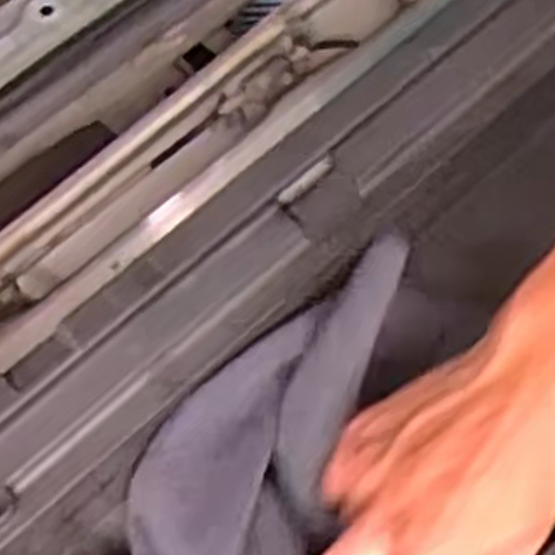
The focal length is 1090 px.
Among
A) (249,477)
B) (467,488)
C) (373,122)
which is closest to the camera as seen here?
(467,488)

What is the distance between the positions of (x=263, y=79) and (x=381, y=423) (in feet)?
0.72

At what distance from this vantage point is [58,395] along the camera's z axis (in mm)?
467

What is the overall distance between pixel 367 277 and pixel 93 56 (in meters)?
0.18

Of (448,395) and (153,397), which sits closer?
(448,395)

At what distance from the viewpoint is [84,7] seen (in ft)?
1.87

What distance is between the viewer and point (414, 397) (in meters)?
0.45

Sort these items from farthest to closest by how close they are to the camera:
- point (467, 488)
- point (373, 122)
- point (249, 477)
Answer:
point (373, 122) → point (249, 477) → point (467, 488)

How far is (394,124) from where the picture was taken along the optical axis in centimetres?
53.4

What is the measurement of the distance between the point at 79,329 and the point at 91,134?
216 millimetres

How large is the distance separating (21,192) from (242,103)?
0.501 feet

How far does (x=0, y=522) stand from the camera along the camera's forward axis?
0.45 meters

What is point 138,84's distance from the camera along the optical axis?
26.54 inches

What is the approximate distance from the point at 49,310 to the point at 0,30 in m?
0.17

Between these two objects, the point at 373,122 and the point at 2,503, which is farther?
the point at 373,122

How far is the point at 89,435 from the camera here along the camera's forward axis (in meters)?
0.47

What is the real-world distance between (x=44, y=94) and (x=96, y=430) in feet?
0.59

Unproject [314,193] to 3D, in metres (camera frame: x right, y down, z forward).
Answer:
(0.017, -0.040, 0.523)

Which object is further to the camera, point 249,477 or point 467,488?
point 249,477

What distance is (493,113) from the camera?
1.797 feet

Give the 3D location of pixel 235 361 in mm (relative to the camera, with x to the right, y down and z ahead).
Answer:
(-19, 38, 494)

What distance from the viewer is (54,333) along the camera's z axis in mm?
479

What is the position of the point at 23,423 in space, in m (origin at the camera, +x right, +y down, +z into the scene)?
(-0.108, 0.062, 0.462)
